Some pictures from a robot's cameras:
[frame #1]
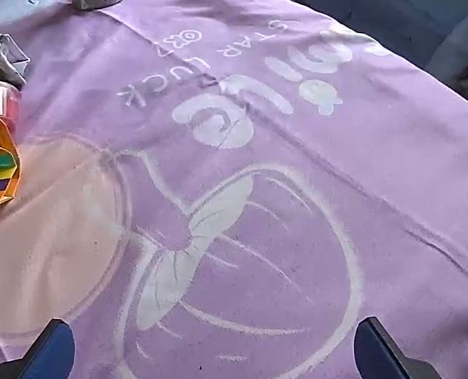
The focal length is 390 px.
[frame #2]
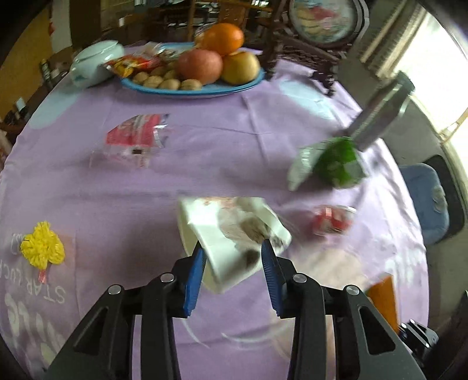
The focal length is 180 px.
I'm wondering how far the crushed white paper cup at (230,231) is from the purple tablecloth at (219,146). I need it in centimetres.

~13.0 cm.

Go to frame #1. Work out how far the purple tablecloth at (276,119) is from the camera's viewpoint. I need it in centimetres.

~28.5 cm.

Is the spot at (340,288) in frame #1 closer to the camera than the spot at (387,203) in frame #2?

Yes.

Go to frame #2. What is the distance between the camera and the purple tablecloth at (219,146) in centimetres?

~22.5 cm.

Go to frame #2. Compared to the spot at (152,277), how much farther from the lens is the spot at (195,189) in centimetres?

~4.8 cm.

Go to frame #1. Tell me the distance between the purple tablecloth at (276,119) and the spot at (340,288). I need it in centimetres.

~13.9 cm.

